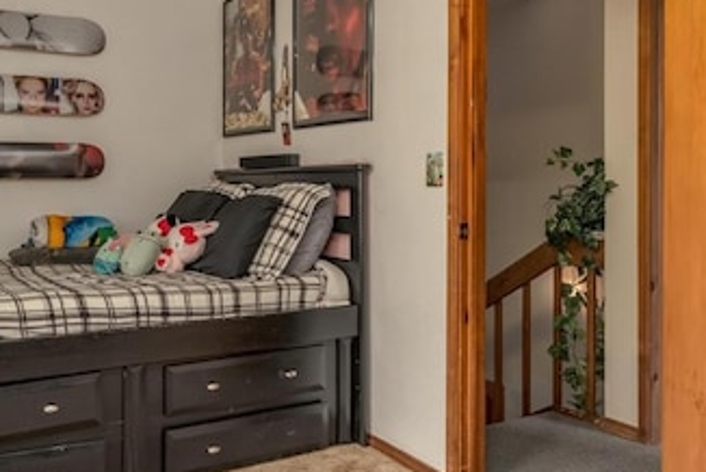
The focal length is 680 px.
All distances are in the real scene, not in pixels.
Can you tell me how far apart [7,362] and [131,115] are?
2.08m

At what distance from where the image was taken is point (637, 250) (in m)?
3.16

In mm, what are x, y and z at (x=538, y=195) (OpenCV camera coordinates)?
(1229, -285, 4797)

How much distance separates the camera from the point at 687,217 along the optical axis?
5.61 feet

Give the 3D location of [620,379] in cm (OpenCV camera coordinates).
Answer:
(116, 63, 324)

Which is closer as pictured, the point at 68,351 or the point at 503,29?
the point at 68,351

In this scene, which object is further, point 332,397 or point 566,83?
point 566,83

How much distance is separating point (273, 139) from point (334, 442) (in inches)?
63.2

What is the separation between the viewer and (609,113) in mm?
3261

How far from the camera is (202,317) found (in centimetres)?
258

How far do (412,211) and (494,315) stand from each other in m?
1.61

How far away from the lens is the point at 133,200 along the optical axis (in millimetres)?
3963

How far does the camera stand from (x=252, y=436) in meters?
2.71

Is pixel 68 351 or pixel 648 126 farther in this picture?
pixel 648 126

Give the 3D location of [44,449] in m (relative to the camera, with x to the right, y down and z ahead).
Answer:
(-1.07, 0.74, 2.27)

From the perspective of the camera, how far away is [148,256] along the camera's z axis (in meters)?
2.88

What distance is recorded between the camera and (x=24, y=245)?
3.56 metres

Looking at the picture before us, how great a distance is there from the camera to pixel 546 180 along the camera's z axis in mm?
4733

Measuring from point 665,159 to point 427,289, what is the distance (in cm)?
108

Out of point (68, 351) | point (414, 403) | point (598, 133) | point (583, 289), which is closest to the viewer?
point (68, 351)

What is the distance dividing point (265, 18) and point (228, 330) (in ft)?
6.21

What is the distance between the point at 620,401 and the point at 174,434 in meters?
1.97

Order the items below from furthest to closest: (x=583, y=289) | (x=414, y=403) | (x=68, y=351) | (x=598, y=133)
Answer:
(x=598, y=133), (x=583, y=289), (x=414, y=403), (x=68, y=351)
